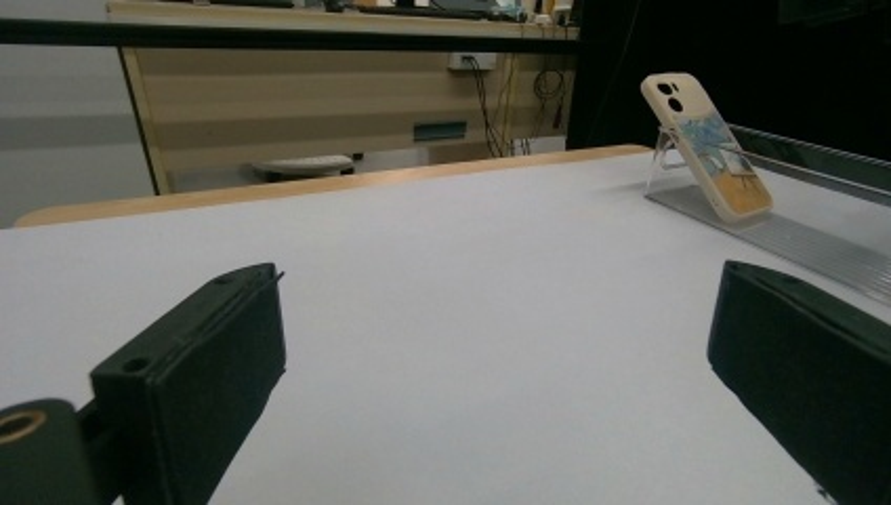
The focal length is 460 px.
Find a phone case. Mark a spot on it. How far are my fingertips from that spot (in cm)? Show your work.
Where the fingertips would meet: pixel (485, 282), depth ≈ 11.4 cm
Phone case: pixel (707, 144), depth ≈ 44.2 cm
Ahead = object depth − fingertip depth = 44.2 − 11.4 = 32.8 cm
Right of the fingertips ≈ 24.4 cm
Down from the fingertips ≈ -11.3 cm
Distance = √(ahead² + right² + down²) = √(32.8² + 24.4² + (-11.3)²) = 42.4 cm
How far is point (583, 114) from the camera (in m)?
1.53
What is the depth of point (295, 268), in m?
0.32
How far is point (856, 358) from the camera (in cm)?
6.5
